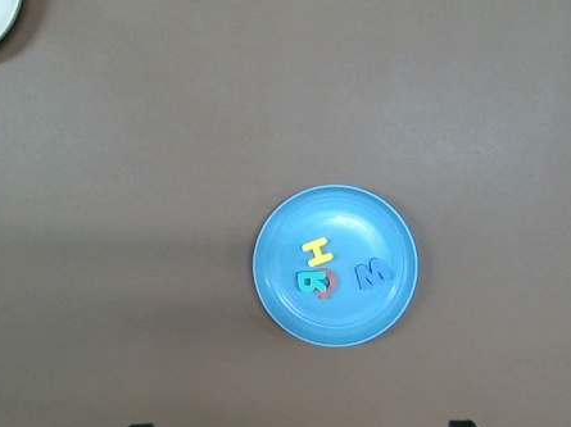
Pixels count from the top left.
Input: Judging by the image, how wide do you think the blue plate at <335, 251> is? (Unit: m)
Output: The blue plate at <335, 251>: about 0.197 m.
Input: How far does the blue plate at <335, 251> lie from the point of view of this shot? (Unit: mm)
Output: 610 mm from the camera.
